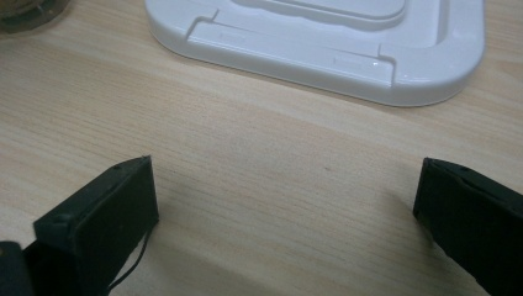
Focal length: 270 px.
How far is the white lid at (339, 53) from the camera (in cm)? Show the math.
Physical span ≈ 13.8 cm
Edge pixels: (178, 53), (482, 53)
Apparent span = 482 - 178 = 304 px
Distance = focal length · physical span / apparent span = 270 · 13.8 / 304 = 12.3 cm
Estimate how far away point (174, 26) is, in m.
0.125
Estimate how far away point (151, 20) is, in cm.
13.1
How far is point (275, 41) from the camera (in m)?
0.123
